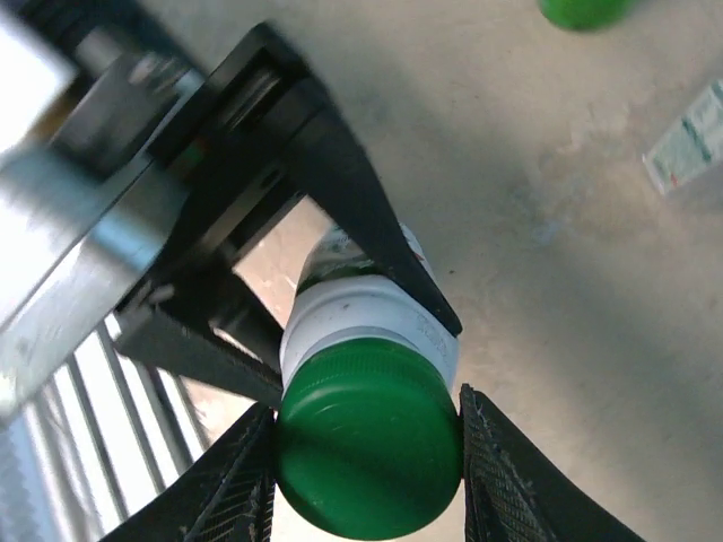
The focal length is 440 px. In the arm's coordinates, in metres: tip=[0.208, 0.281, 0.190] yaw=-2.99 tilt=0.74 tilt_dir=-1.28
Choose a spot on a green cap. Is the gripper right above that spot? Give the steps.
Green cap: at (369, 434)
Spot straight below the gripper: (368, 419)
Offset right in the image: about 0.002 m
Offset up in the image: about -0.002 m
Image right, in the arm's axes = (cos(yaw), sin(yaw)) = (cos(-2.99), sin(-2.99)) = (-0.989, -0.151)
Image up, in the arm's axes = (-sin(yaw), cos(yaw)) = (0.151, -0.989)
Move = offset right * image right + offset up * image up = 0.002 * (-0.989, -0.151) + (-0.002) * (0.151, -0.989) = (-0.002, 0.002) m
Target = tip + move = (0.208, 0.281) + (-0.002, 0.002) = (0.206, 0.283) m
Length of the move = sqrt((-0.002)^2 + 0.002^2) = 0.003 m
Lined up (within 0.02 m)? 0.003 < 0.02, so yes
